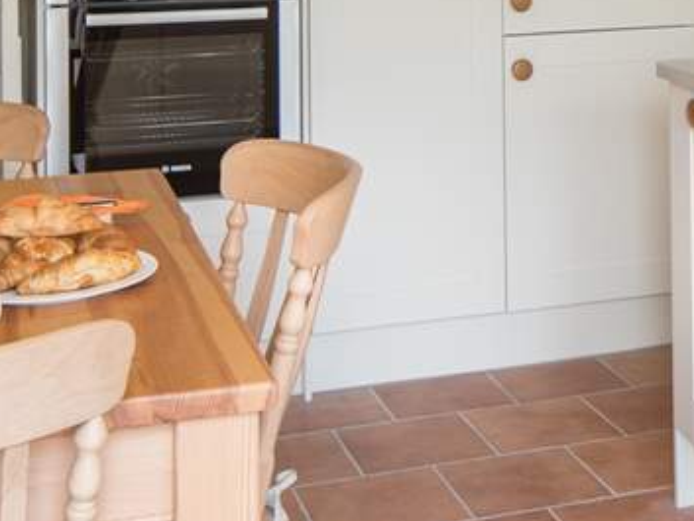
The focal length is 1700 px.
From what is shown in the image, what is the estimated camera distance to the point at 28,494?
69.6 inches

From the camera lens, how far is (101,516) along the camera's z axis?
5.95 ft

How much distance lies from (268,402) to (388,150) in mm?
2491

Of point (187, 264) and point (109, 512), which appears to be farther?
point (187, 264)

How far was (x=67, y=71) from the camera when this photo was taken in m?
4.14

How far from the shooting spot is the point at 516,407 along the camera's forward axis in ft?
13.9

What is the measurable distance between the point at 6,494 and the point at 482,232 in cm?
292

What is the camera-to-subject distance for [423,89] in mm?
4345

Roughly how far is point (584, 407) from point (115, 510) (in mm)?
2521

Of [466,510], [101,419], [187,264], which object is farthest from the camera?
[466,510]

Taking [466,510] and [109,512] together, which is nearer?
[109,512]

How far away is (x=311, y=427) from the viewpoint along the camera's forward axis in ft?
13.7

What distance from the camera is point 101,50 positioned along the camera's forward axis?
13.5ft

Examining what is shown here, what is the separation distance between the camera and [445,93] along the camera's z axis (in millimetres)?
4357

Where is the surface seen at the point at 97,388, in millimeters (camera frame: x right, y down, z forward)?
(-225, 115, 1619)

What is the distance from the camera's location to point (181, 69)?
4175 millimetres

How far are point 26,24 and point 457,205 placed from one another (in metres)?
1.17

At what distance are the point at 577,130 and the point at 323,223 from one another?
7.89ft

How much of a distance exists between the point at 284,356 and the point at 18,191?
0.92 metres

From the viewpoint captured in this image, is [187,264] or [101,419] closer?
[101,419]

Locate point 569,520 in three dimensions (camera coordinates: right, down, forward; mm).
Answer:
(452, 526, 3466)

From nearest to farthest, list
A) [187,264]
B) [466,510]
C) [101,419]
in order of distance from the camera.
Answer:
[101,419]
[187,264]
[466,510]

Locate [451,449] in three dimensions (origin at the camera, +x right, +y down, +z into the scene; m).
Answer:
(0.24, 0.43, 3.95)
